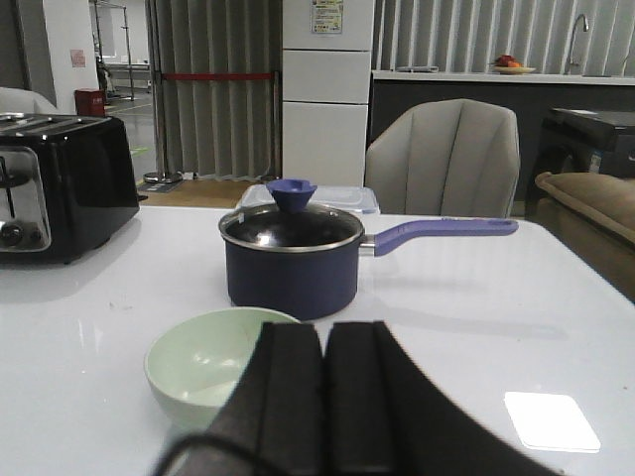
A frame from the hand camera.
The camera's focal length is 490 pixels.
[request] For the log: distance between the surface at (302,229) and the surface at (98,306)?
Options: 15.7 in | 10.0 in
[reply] 10.0 in
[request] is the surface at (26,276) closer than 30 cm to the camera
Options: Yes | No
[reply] No
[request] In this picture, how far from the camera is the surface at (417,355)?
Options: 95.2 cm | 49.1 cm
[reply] 49.1 cm
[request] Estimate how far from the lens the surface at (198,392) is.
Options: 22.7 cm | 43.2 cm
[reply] 43.2 cm
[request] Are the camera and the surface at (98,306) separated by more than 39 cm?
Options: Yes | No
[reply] Yes
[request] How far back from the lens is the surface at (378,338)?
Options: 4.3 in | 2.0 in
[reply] 4.3 in
